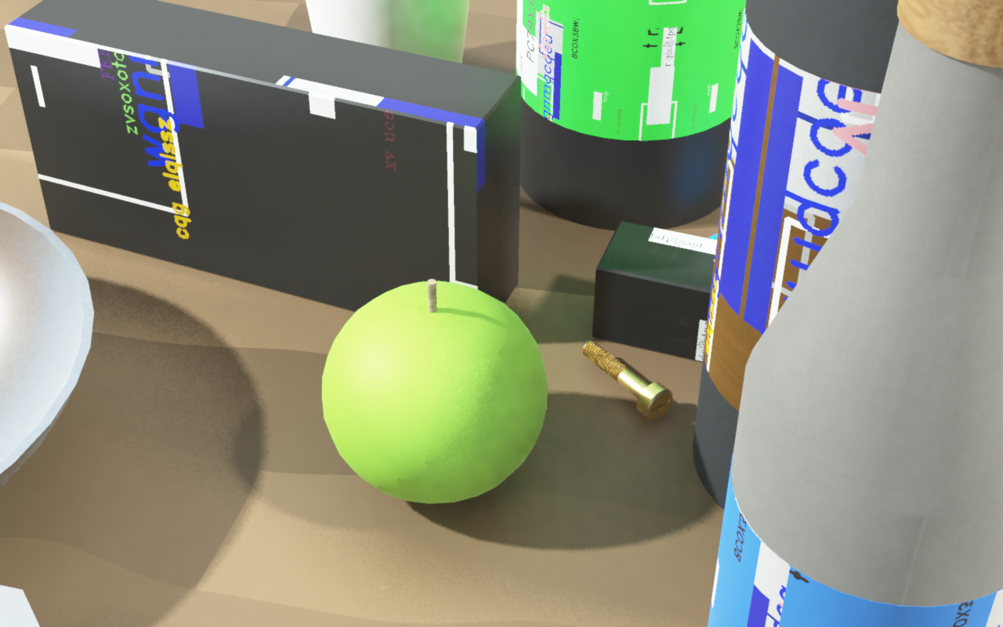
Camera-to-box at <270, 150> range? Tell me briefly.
Close to 47.9 centimeters.

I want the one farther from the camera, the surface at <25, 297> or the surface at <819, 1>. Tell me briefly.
Looks like the surface at <25, 297>.

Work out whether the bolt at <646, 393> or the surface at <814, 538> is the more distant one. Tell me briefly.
I think the bolt at <646, 393>.

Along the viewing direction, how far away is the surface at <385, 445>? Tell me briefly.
Roughly 40.2 centimeters from the viewpoint.

